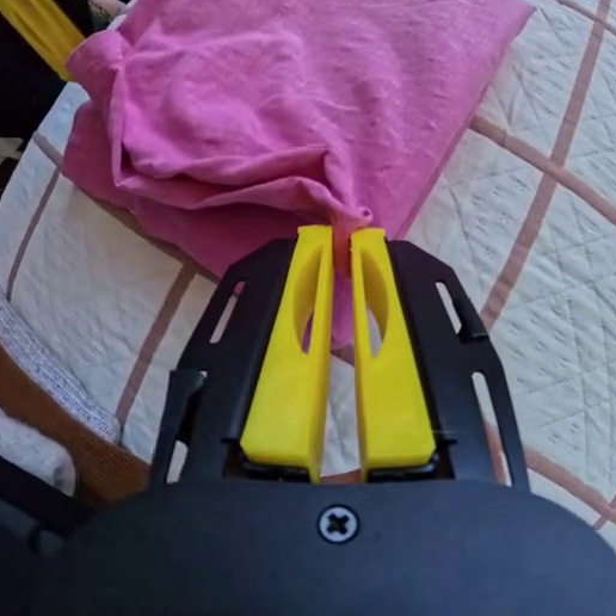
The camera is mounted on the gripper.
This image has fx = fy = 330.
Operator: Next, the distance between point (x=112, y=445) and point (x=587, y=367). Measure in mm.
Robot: 340
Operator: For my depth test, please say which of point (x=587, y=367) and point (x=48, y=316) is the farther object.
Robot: point (x=48, y=316)
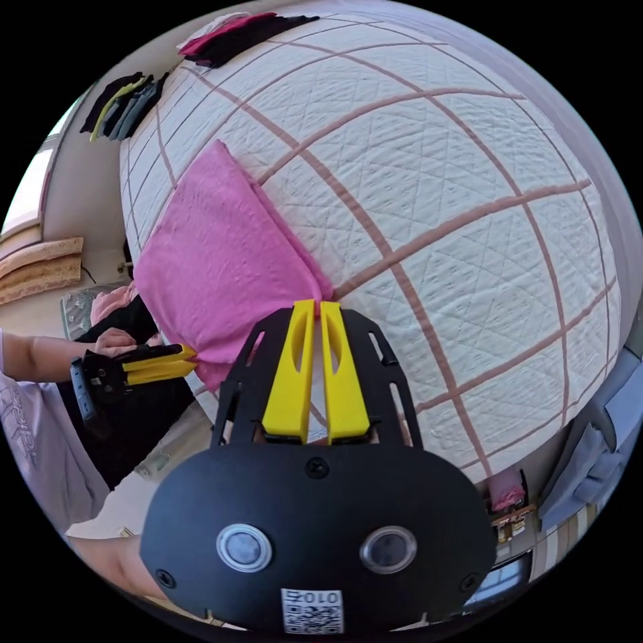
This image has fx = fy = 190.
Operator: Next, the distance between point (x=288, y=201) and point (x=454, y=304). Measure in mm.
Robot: 214
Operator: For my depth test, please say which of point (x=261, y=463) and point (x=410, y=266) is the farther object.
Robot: point (x=410, y=266)
